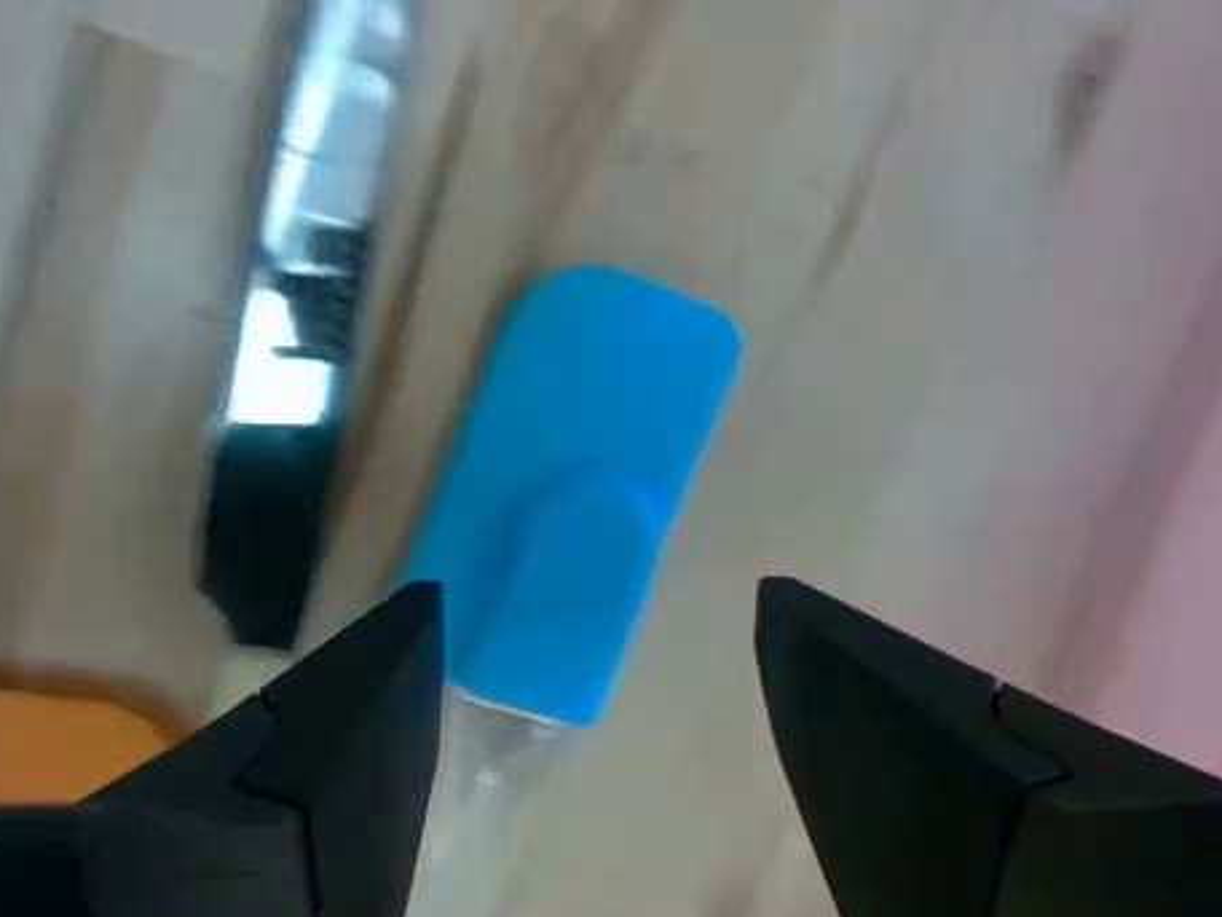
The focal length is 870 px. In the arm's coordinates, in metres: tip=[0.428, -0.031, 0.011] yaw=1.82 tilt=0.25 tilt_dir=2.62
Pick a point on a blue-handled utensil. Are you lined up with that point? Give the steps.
Blue-handled utensil: pixel (580, 497)
Where the gripper would land: (597, 597)
Error right in the picture ≈ -0.003 m
Error up in the picture ≈ 0.014 m
Picture right, in the arm's axes = (cos(yaw), sin(yaw)) = (cos(1.82), sin(1.82)) = (-0.247, 0.969)
Picture up, in the arm's axes = (-sin(yaw), cos(yaw)) = (-0.969, -0.247)
Move = error right × picture right + error up × picture up = -0.003 × (-0.247, 0.969) + 0.014 × (-0.969, -0.247) = (-0.013, -0.006) m
New position = tip + move = (0.428, -0.031) + (-0.013, -0.006) = (0.415, -0.037) m
Length of the move = √((-0.013)² + (-0.006)²) = 0.014 m
Lined up (within 0.02 m)? 0.014 < 0.02, so yes
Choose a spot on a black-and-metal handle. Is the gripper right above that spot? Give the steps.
Black-and-metal handle: pixel (277, 459)
Where the gripper would land: (597, 597)
Error right in the picture ≈ -0.041 m
Error up in the picture ≈ 0.020 m
Picture right, in the arm's axes = (cos(yaw), sin(yaw)) = (cos(1.82), sin(1.82)) = (-0.247, 0.969)
Picture up, in the arm's axes = (-sin(yaw), cos(yaw)) = (-0.969, -0.247)
Move = error right × picture right + error up × picture up = -0.041 × (-0.247, 0.969) + 0.020 × (-0.969, -0.247) = (-0.009, -0.045) m
New position = tip + move = (0.428, -0.031) + (-0.009, -0.045) = (0.419, -0.076) m
Length of the move = √((-0.009)² + (-0.045)²) = 0.046 m
Lined up (within 0.02 m)? 0.046 ≥ 0.02, so no
